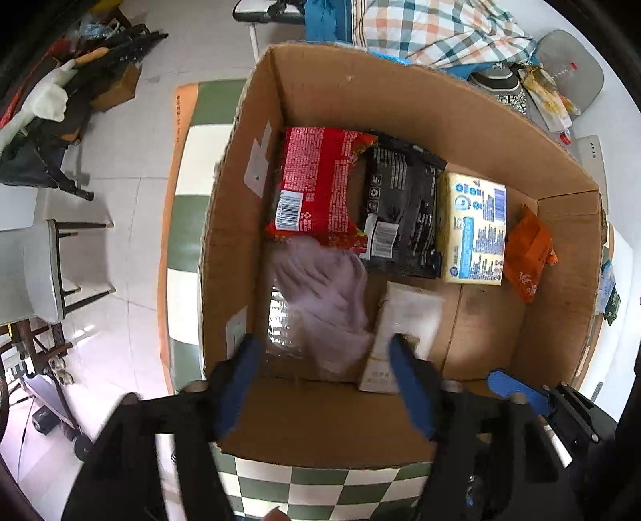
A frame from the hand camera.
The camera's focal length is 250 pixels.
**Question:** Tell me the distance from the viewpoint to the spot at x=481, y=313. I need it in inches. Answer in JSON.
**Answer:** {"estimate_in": 8.9}

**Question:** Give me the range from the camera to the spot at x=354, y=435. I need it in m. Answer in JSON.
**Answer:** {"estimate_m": 0.150}

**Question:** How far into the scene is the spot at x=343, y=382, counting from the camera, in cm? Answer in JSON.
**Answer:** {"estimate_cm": 22.4}

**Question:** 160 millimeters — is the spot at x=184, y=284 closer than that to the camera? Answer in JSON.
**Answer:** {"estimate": false}

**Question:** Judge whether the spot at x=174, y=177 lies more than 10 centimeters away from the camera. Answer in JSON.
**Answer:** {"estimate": true}

